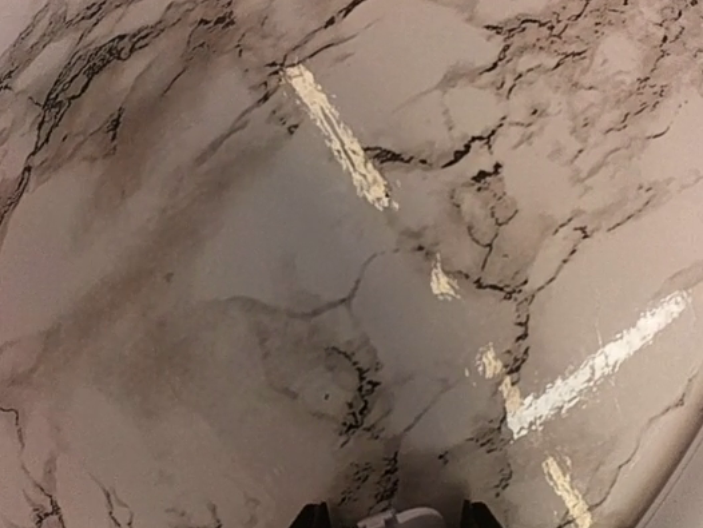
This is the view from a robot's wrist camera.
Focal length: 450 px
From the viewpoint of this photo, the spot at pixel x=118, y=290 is 10 centimeters away.
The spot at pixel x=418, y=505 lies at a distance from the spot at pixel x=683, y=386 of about 7 centimeters.
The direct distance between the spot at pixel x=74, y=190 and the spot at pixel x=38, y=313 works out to 3 centimeters.
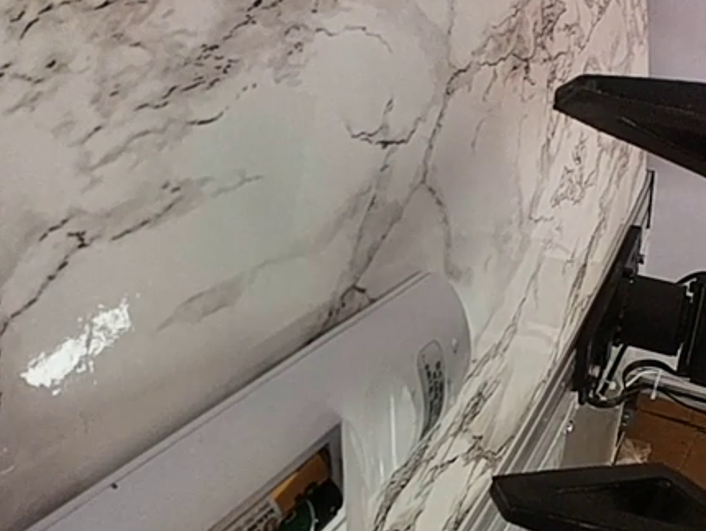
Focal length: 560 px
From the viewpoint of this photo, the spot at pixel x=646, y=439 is 197 centimeters away.
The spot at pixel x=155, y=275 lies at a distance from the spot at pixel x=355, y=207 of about 6 centimeters.
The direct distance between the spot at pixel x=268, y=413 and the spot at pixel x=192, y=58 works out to 7 centimeters.
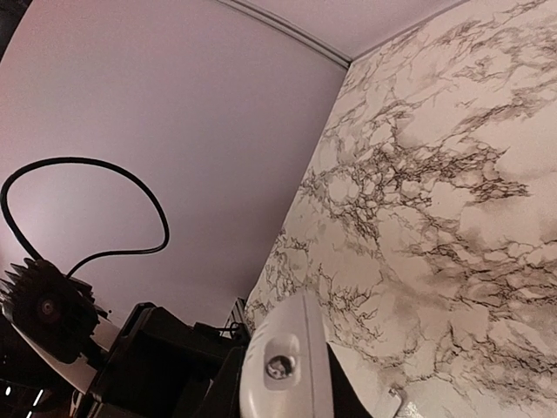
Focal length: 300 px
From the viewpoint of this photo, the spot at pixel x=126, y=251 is 70 centimeters away.
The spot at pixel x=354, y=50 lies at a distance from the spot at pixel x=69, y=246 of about 92 centimeters.
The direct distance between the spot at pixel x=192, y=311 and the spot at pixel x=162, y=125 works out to 50 centimeters.
